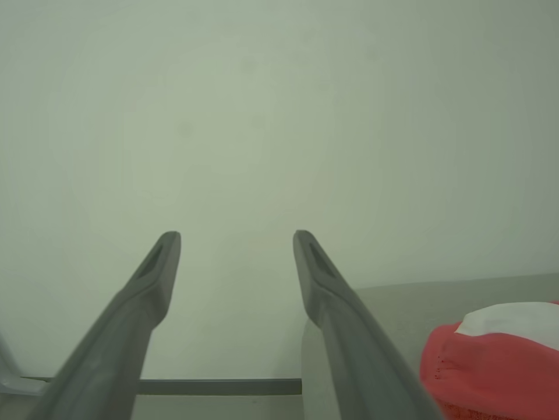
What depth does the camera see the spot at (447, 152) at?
55.9 centimeters
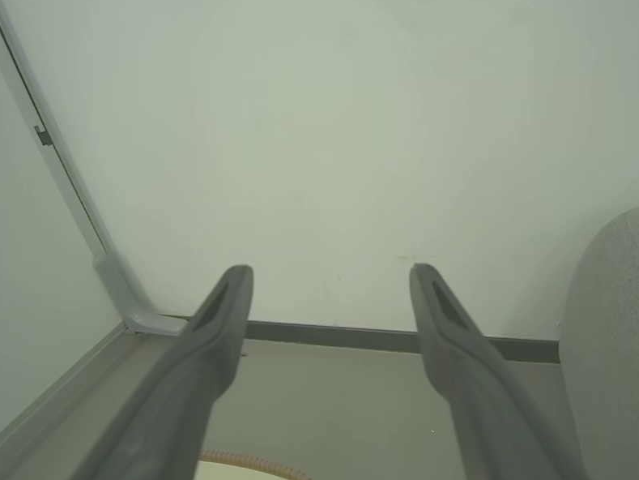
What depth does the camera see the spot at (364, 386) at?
70.1 centimeters
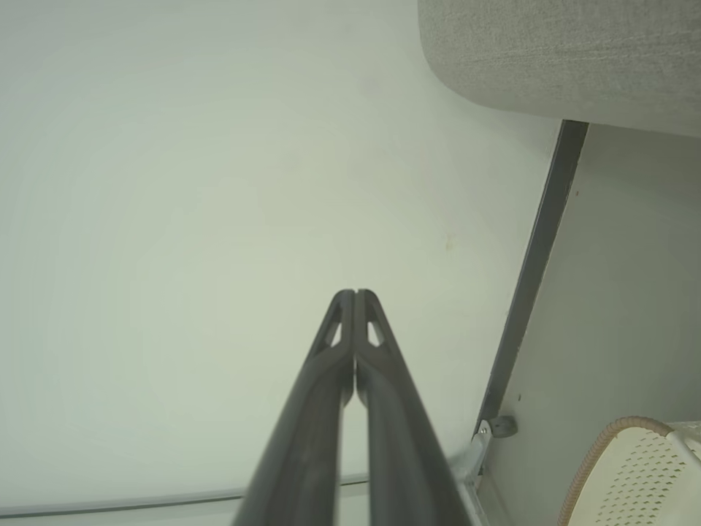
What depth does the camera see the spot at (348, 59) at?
49.3 centimeters
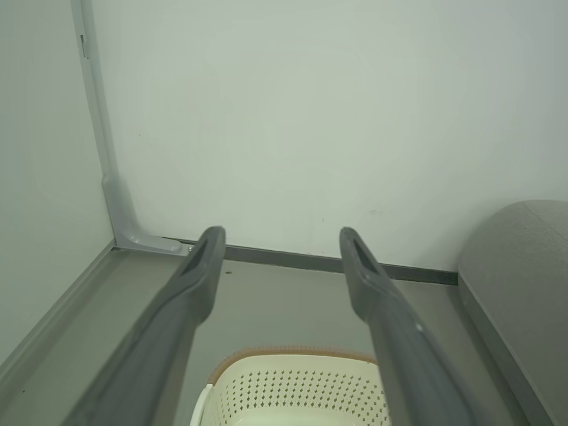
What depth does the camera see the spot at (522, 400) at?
50.2 centimeters
